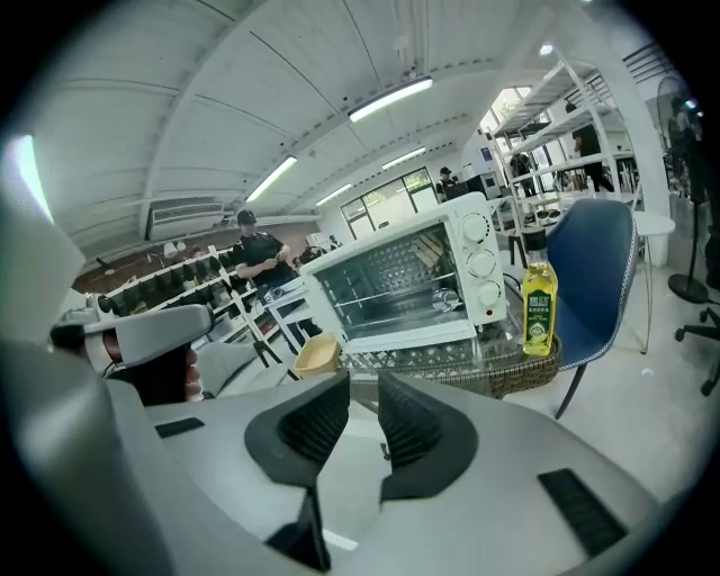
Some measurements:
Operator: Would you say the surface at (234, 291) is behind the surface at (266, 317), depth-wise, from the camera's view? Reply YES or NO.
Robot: NO
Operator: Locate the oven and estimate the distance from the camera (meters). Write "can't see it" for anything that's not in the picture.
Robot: (405, 281), 0.59 m
